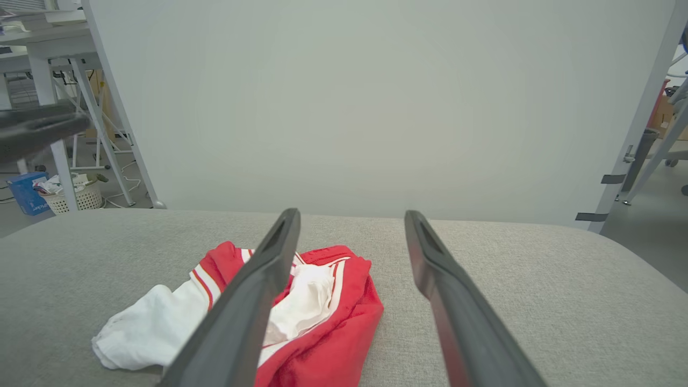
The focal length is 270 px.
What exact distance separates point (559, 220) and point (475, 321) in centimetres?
69.9

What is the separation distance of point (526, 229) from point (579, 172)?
24.8 centimetres

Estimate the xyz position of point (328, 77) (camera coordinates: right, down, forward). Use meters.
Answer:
(-0.030, -0.240, 0.550)

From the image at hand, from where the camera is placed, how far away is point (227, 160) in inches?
27.31

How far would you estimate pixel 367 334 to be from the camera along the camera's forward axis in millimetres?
209

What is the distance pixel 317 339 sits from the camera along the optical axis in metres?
0.19

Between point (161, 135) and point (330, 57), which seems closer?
point (330, 57)

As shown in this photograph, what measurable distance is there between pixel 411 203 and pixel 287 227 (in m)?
0.57

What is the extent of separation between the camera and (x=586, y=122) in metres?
0.49

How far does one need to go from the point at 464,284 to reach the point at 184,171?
0.83m

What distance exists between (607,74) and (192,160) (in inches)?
36.82

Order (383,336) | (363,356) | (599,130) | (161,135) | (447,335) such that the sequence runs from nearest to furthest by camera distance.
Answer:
1. (447,335)
2. (363,356)
3. (383,336)
4. (599,130)
5. (161,135)

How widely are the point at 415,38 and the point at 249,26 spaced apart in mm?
338

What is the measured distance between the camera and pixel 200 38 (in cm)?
56.5

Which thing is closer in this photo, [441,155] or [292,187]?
[441,155]

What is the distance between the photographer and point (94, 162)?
202.4 centimetres

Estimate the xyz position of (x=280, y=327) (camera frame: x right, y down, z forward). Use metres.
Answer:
(-0.045, 0.098, 0.189)

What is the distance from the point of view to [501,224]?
441mm

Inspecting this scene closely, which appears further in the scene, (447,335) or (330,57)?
(330,57)

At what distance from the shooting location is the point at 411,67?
510 millimetres

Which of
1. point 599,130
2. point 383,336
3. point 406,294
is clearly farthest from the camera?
point 599,130

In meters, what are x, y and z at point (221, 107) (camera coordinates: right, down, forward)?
(-0.294, -0.204, 0.629)

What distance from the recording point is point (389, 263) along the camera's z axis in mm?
331
